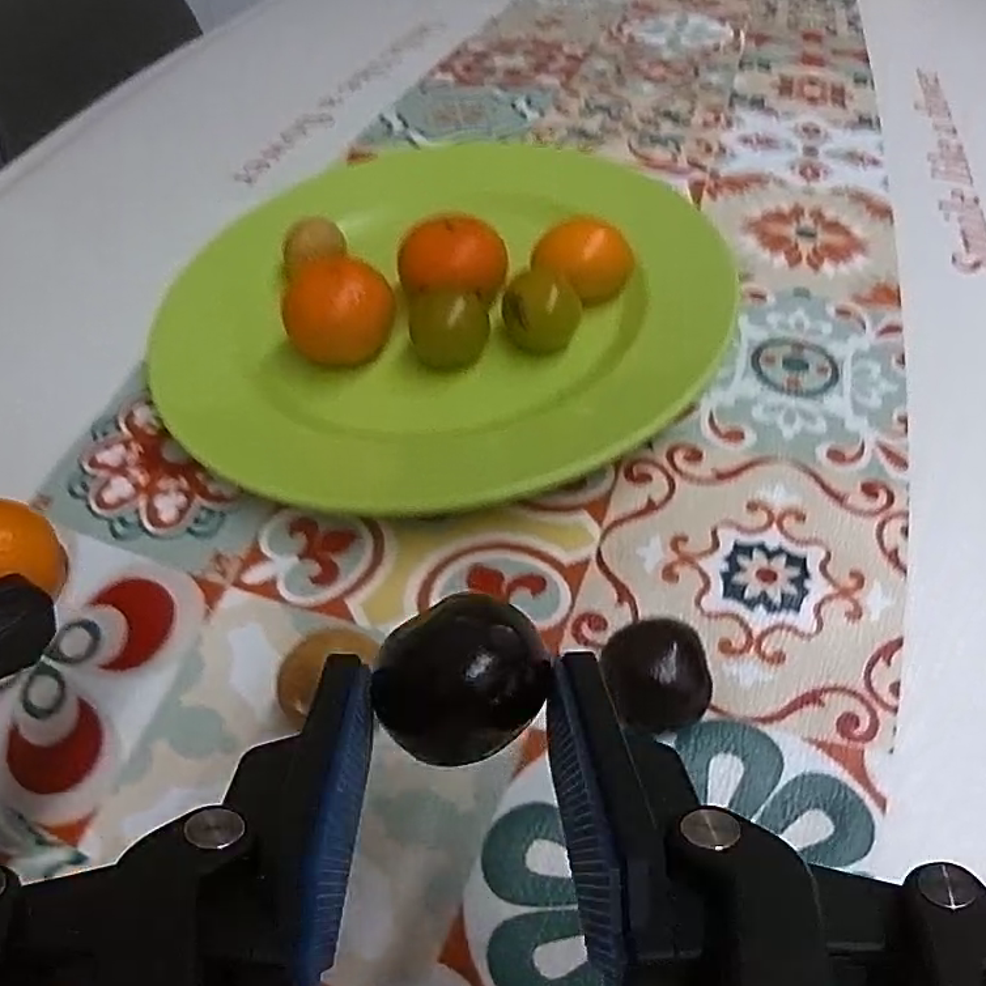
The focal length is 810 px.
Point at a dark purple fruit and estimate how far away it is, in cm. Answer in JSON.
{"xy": [458, 688], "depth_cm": 11.5}
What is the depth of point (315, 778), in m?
0.090
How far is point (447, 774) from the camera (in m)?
0.187
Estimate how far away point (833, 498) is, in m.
0.228
